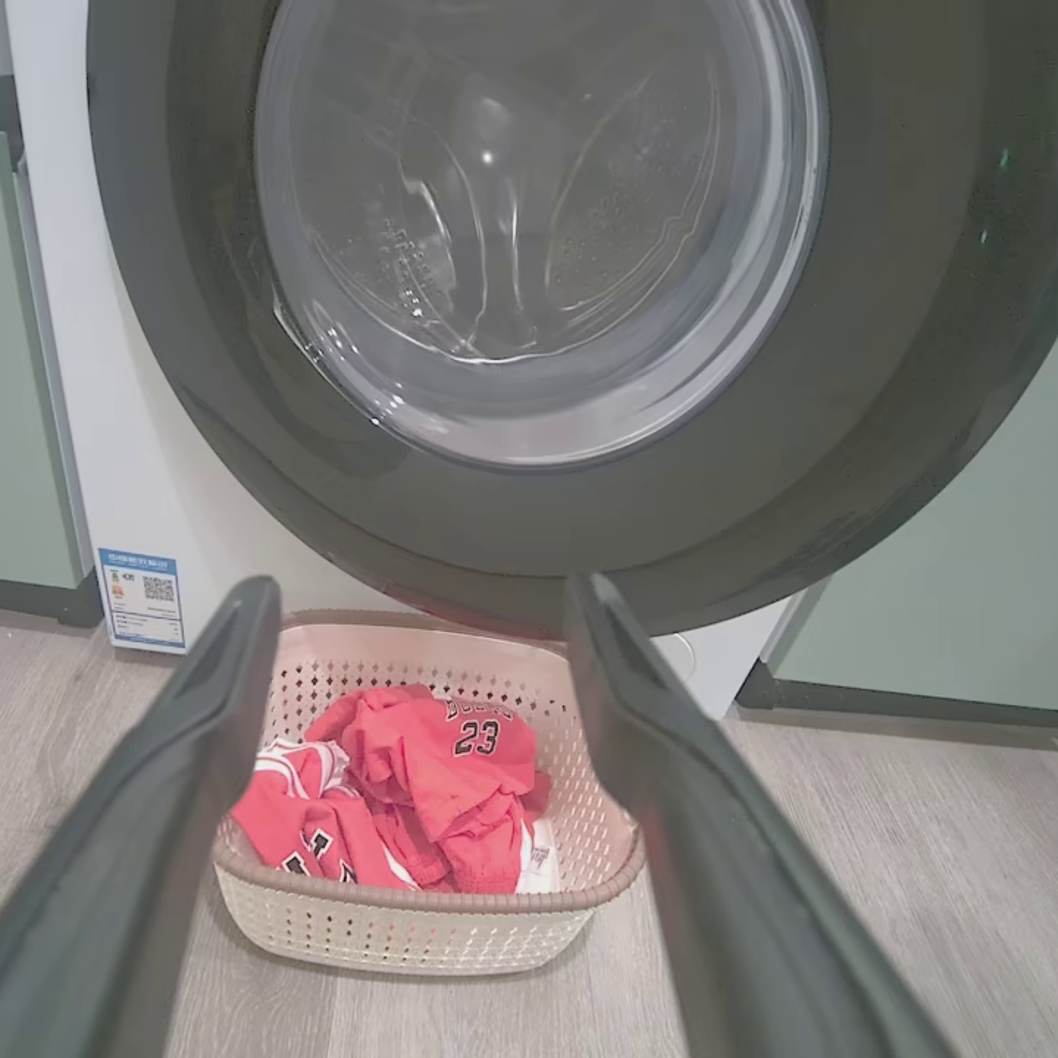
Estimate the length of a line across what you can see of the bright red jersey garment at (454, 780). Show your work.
Physical span ~ 17.7 cm
Edge pixels: (385, 688), (519, 868)
Span in the image = sqrt((519 - 385)**2 + (868 - 688)**2) = 224 px
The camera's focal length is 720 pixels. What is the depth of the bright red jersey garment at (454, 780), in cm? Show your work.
Distance = focal length * physical span / span in the image = 720 * 17.7 / 224 = 56.9 cm
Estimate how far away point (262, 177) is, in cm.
44.5
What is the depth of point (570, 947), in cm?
55.9
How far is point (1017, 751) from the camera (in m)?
0.801
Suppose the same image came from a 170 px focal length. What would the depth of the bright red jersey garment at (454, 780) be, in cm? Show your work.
Distance = focal length * physical span / span in the image = 170 * 17.7 / 224 = 13.4 cm
